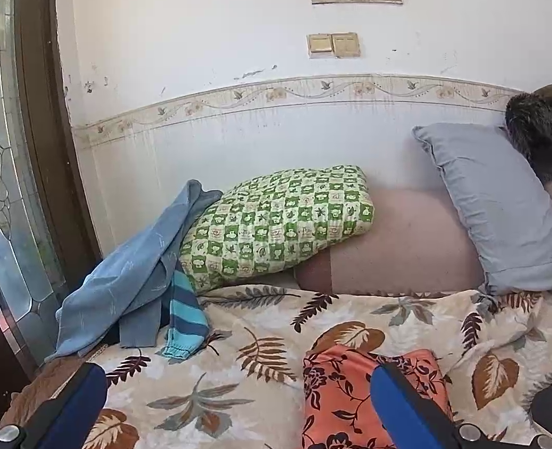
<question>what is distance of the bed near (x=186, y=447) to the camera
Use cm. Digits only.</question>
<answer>36.0</answer>
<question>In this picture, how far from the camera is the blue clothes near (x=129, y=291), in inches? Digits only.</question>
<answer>24.9</answer>
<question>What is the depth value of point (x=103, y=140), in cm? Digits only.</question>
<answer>115.5</answer>
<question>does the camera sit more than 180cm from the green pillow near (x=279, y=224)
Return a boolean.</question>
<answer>false</answer>
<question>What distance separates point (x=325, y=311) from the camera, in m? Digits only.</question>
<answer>0.719</answer>
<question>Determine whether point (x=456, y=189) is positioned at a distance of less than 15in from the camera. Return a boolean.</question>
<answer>false</answer>
